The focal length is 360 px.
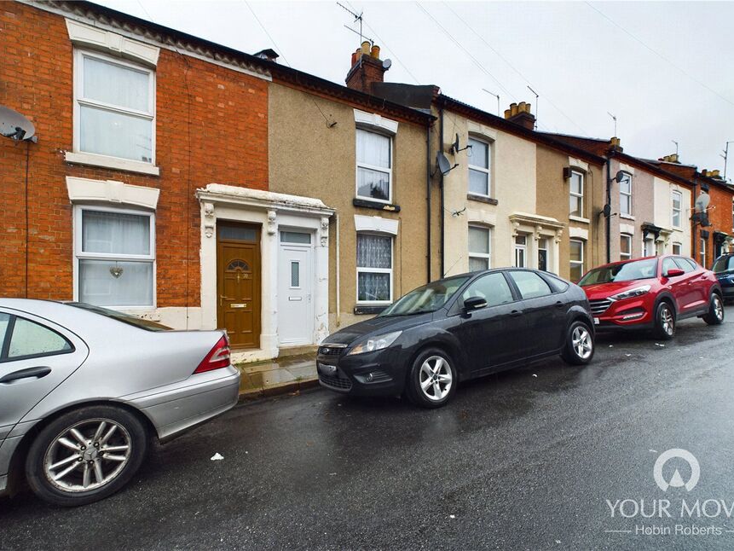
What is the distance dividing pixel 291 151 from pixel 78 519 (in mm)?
6446

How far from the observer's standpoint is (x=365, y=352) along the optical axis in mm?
3930

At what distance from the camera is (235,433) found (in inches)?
142

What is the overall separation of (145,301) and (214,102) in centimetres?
375

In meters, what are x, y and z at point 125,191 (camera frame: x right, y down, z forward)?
(-3.80, -1.32, 5.46)

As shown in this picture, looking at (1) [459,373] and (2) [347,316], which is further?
(2) [347,316]

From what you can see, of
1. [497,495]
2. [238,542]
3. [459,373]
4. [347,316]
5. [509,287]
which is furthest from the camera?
[347,316]

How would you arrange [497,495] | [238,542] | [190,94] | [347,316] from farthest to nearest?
1. [347,316]
2. [190,94]
3. [497,495]
4. [238,542]

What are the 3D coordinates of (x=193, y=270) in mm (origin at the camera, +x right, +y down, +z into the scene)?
(-3039, -82, 6093)

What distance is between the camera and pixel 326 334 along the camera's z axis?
287 inches

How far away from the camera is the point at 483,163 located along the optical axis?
34.4 feet

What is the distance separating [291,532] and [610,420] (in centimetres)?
319

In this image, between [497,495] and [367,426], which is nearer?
[497,495]

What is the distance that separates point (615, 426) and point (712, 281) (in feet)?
25.3

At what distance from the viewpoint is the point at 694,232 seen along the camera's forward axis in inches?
712

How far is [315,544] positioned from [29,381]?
2.13m

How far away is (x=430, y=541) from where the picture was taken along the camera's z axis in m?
2.03

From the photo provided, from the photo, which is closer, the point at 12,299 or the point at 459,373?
the point at 12,299

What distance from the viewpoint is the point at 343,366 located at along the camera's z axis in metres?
4.00

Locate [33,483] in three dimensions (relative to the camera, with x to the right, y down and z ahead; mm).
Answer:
(-2212, 1376, 2271)

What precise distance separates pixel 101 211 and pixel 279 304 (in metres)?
3.29

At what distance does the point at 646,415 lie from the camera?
145 inches

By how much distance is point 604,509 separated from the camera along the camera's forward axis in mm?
2259
